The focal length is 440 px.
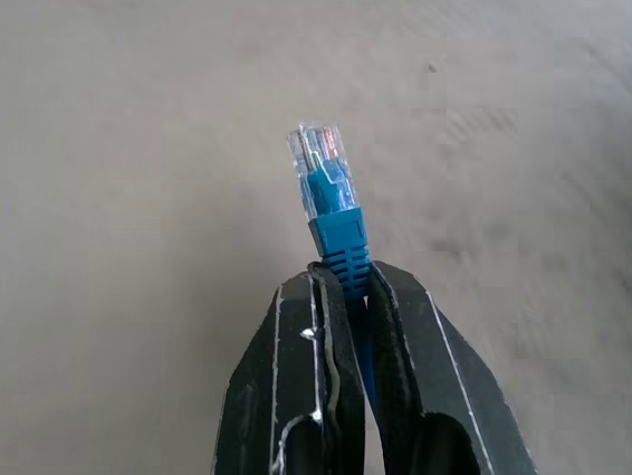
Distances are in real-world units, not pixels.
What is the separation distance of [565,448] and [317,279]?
0.07 metres

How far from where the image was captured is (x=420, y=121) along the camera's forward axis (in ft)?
0.43

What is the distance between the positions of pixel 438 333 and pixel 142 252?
3.14 inches

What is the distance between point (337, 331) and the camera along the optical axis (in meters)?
0.07

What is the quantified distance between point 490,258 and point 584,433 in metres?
0.04

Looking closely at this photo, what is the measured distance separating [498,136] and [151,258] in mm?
103

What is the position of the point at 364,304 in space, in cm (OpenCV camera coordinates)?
(1.0, 1.4, 9.1)

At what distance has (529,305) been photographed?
0.367 feet

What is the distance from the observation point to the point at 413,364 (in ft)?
0.21

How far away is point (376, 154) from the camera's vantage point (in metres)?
0.13

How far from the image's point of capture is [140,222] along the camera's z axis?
0.385ft

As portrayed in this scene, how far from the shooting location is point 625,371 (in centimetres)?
10.5

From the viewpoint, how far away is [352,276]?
3.63 inches

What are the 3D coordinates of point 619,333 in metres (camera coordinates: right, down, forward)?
(0.073, 0.023, 0.108)

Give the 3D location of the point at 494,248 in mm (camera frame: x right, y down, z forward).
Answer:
(47, 3, 118)

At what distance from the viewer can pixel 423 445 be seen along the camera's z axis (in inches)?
2.37
